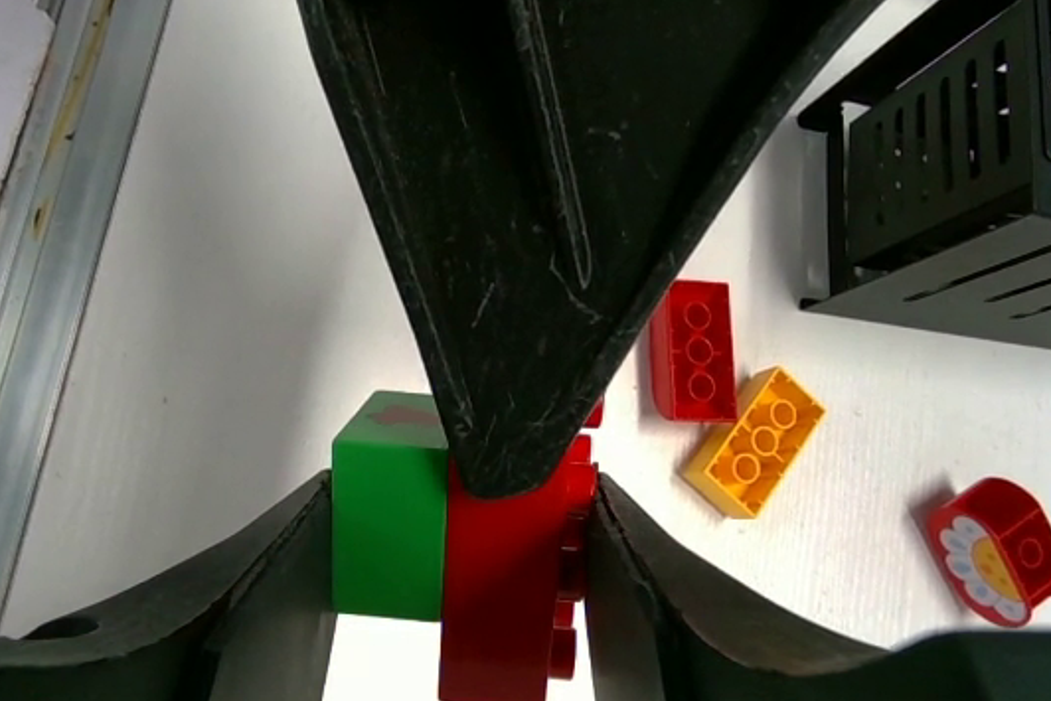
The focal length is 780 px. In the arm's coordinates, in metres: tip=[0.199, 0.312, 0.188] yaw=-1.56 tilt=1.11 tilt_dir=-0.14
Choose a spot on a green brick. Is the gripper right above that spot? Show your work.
Green brick: at (388, 512)
Spot straight below the gripper: (463, 490)
Error right in the picture ≈ -0.017 m
Error up in the picture ≈ -0.006 m
Picture right, in the arm's axes = (cos(yaw), sin(yaw)) = (cos(-1.56), sin(-1.56)) = (0.011, -1.000)
Picture up, in the arm's axes = (-sin(yaw), cos(yaw)) = (1.000, 0.011)
Move = error right × picture right + error up × picture up = -0.017 × (0.011, -1.000) + (-0.006) × (1.000, 0.011) = (-0.006, 0.017) m
New position = tip + move = (0.199, 0.312) + (-0.006, 0.017) = (0.193, 0.329) m
Distance to move = √((-0.006)² + 0.017²) = 0.018 m
Lined up (within 0.02 m)? 0.018 < 0.02, so yes
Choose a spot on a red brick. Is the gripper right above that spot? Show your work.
Red brick: at (506, 601)
Spot straight below the gripper: (463, 490)
Error right in the picture ≈ 0.003 m
Error up in the picture ≈ -0.020 m
Picture right, in the arm's axes = (cos(yaw), sin(yaw)) = (cos(-1.56), sin(-1.56)) = (0.011, -1.000)
Picture up, in the arm's axes = (-sin(yaw), cos(yaw)) = (1.000, 0.011)
Move = error right × picture right + error up × picture up = 0.003 × (0.011, -1.000) + (-0.020) × (1.000, 0.011) = (-0.020, -0.003) m
New position = tip + move = (0.199, 0.312) + (-0.020, -0.003) = (0.179, 0.309) m
Distance to move = √((-0.020)² + (-0.003)²) = 0.02022 m
Lined up (within 0.02 m)? 0.02022 ≥ 0.02, so no
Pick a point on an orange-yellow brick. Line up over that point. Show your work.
Orange-yellow brick: at (753, 441)
Spot straight below the gripper: (463, 490)
Error right in the picture ≈ 0.167 m
Error up in the picture ≈ 0.039 m
Picture right, in the arm's axes = (cos(yaw), sin(yaw)) = (cos(-1.56), sin(-1.56)) = (0.011, -1.000)
Picture up, in the arm's axes = (-sin(yaw), cos(yaw)) = (1.000, 0.011)
Move = error right × picture right + error up × picture up = 0.167 × (0.011, -1.000) + 0.039 × (1.000, 0.011) = (0.041, -0.167) m
New position = tip + move = (0.199, 0.312) + (0.041, -0.167) = (0.240, 0.145) m
Distance to move = √(0.041² + (-0.167)²) = 0.172 m
Lined up before moving (within 0.02 m)? 0.172 ≥ 0.02, so no
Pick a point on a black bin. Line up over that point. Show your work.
Black bin: at (990, 176)
Spot straight below the gripper: (463, 490)
Error right in the picture ≈ 0.214 m
Error up in the picture ≈ 0.128 m
Picture right, in the arm's axes = (cos(yaw), sin(yaw)) = (cos(-1.56), sin(-1.56)) = (0.011, -1.000)
Picture up, in the arm's axes = (-sin(yaw), cos(yaw)) = (1.000, 0.011)
Move = error right × picture right + error up × picture up = 0.214 × (0.011, -1.000) + 0.128 × (1.000, 0.011) = (0.130, -0.213) m
New position = tip + move = (0.199, 0.312) + (0.130, -0.213) = (0.329, 0.099) m
Distance to move = √(0.130² + (-0.213)²) = 0.250 m
Lined up before moving (within 0.02 m)? 0.250 ≥ 0.02, so no
